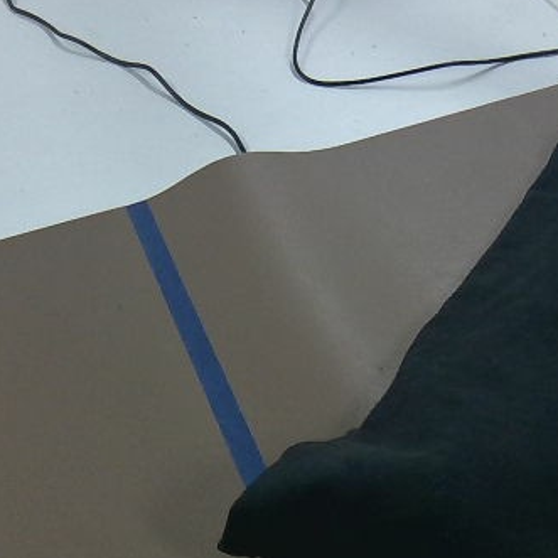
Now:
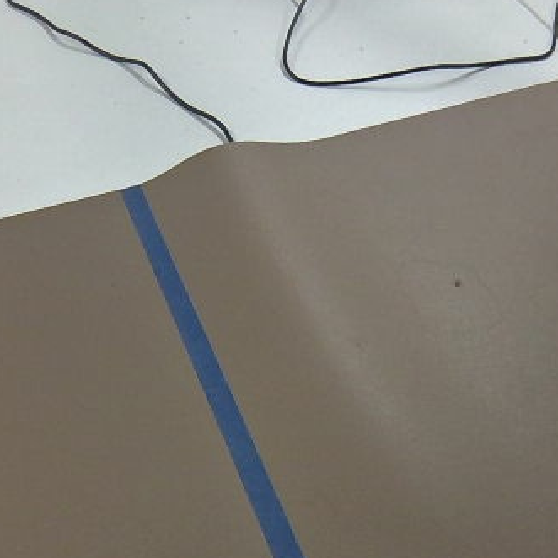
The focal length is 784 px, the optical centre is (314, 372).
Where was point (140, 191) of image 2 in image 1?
[147, 206]
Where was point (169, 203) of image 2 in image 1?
[177, 218]
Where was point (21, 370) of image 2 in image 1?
[24, 402]
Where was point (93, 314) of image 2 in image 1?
[99, 340]
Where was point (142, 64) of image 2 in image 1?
[148, 68]
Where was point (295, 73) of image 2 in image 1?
[306, 73]
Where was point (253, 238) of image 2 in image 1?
[266, 255]
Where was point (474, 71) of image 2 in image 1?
[491, 67]
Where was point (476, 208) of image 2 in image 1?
[501, 217]
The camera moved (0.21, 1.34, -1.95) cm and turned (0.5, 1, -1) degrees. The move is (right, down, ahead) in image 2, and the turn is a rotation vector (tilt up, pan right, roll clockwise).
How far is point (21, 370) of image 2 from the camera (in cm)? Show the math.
In image 1: (24, 402)
Lens distortion: small
Corrected for the turn = (24, 402) rotated by (-0.5, -1, 1) degrees = (8, 404)
Parallax in y = 404 - 370 = 34 px
Pixels from centre = 404 - 372 = 32 px
Depth = (focal length × move down - pixels from centre × move ahead) / parallax = (784 × 1.34 - 32 × (-1.95)) / 34 = (1050.56 - (-62.4)) / 34 = 1112.96 / 34 = 32.7 cm
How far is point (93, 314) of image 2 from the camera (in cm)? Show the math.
In image 1: (99, 340)
Lens distortion: small
Corrected for the turn = (99, 340) rotated by (-0.5, -1, 1) degrees = (85, 343)
Parallax in y = 343 - 314 = 29 px
Pixels from centre = 343 - 372 = -29 px
Depth = (focal length × move down - pixels from centre × move ahead) / parallax = (784 × 1.34 - (-29) × (-1.95)) / 29 = (1050.56 - 56.55) / 29 = 994.01 / 29 = 34.3 cm
